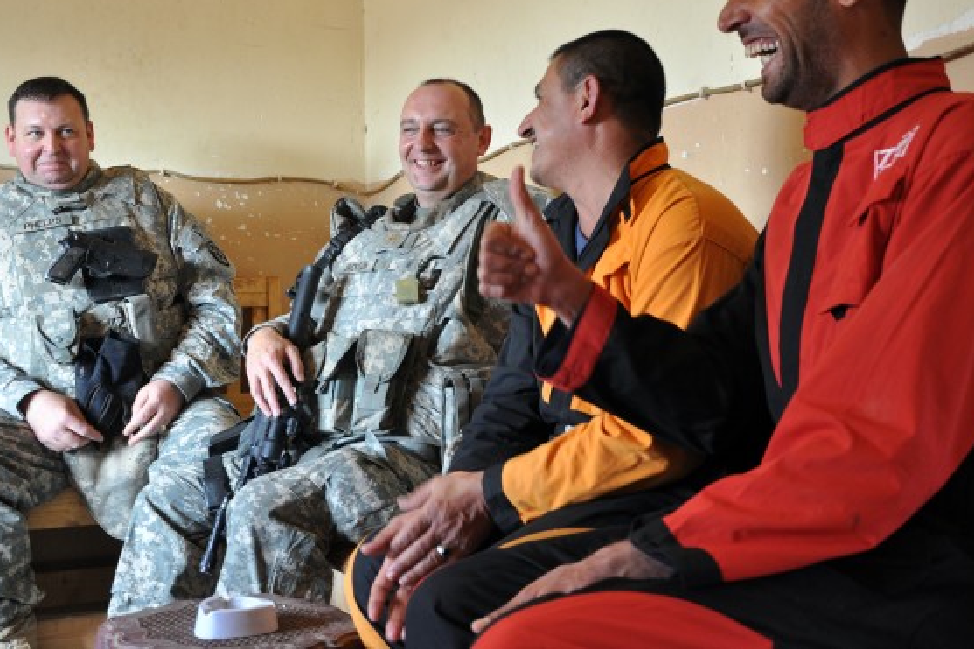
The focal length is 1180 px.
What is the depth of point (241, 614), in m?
1.932
